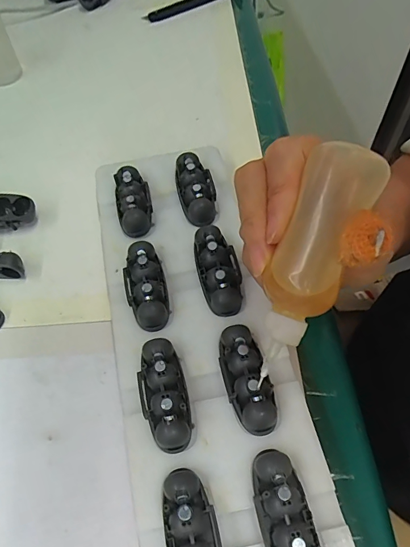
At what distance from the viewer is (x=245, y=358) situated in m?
0.21

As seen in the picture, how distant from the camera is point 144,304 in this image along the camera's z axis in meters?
0.23

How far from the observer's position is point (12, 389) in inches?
9.26

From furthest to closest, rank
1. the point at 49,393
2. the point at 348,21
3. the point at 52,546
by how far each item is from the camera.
the point at 348,21 → the point at 49,393 → the point at 52,546

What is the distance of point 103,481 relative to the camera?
0.663ft

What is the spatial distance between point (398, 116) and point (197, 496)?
4.081 ft

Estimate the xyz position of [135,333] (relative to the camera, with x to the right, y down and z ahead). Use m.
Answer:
(-0.043, 0.038, 0.236)

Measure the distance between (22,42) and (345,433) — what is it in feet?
1.68

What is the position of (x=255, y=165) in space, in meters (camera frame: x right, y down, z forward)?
(0.024, -0.049, 0.200)

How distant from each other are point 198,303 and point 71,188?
168 millimetres

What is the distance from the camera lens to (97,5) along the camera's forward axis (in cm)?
51.4

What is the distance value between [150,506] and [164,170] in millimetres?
238

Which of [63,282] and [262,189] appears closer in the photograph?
[262,189]

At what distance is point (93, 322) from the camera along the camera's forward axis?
0.865 ft

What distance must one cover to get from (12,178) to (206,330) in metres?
0.24

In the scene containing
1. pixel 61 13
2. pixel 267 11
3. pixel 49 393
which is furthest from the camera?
pixel 267 11

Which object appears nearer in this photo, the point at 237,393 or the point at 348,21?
the point at 237,393

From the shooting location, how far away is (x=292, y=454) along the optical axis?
7.60 inches

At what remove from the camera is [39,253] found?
11.88 inches

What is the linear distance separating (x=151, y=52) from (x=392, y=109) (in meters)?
0.89

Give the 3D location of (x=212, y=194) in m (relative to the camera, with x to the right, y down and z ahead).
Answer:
(0.004, -0.053, 0.293)

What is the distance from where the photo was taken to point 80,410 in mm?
227

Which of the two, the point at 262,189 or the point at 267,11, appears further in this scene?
the point at 267,11
